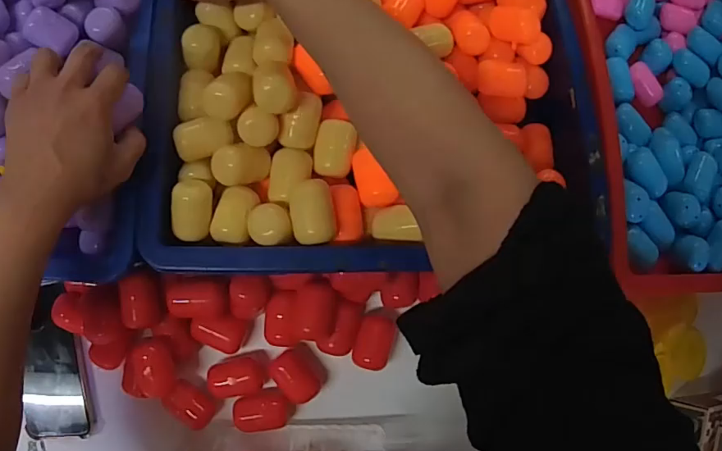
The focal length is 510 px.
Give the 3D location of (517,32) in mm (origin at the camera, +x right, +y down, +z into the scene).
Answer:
(141, -159, 395)

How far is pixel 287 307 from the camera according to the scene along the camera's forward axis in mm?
394

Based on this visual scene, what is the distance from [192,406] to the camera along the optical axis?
0.381 meters

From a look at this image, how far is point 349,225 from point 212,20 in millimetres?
206

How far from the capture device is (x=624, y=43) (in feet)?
1.505

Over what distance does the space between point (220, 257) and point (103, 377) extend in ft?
0.577

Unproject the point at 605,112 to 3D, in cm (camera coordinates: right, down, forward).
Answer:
(21.7, -9.3, 39.4)

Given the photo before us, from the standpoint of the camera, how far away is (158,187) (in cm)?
34.8

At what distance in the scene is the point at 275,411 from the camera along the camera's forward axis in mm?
390

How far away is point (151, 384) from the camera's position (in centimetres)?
35.5

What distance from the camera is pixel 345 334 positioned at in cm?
40.3

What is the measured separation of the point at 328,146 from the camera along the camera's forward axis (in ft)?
1.283

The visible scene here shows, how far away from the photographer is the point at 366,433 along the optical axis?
16.02 inches

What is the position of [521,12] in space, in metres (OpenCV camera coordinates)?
(0.144, -0.174, 0.387)
